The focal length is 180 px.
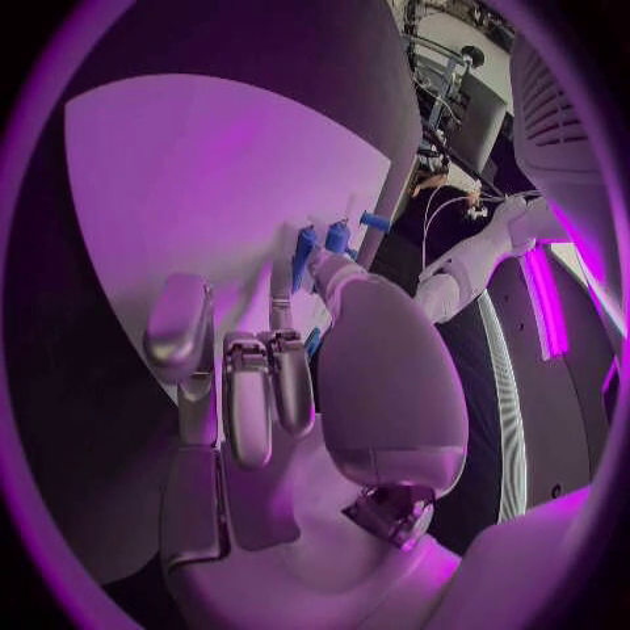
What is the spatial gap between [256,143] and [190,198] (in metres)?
0.040

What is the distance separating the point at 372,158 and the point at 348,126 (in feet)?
0.291

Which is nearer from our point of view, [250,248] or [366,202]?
[250,248]

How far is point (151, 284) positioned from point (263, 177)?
7.3 centimetres

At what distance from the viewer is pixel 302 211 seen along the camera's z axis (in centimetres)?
13.5

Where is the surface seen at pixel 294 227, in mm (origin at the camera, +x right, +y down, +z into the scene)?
(-13, -56, 136)

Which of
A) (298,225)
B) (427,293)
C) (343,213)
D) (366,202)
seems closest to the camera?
(298,225)

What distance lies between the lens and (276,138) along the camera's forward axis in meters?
0.079

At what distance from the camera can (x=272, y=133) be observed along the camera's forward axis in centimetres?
7.6

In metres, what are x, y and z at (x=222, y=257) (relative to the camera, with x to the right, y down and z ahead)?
(-0.050, -0.026, 0.092)

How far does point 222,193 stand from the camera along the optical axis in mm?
72

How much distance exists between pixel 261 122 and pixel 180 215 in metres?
0.054

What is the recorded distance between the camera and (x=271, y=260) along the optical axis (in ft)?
0.433

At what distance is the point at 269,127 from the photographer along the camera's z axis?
0.073m

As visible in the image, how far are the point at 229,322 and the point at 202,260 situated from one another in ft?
0.163

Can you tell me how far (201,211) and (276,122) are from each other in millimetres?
55

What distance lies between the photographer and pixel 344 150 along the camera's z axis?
136 mm

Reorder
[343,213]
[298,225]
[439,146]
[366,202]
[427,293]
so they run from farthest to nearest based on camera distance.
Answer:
1. [439,146]
2. [427,293]
3. [366,202]
4. [343,213]
5. [298,225]

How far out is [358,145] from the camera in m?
0.150

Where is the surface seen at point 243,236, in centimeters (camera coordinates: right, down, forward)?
(-4.0, -3.7, 9.8)

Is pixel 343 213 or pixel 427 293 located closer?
pixel 343 213

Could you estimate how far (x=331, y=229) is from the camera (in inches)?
5.79

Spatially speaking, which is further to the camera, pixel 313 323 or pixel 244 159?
pixel 313 323
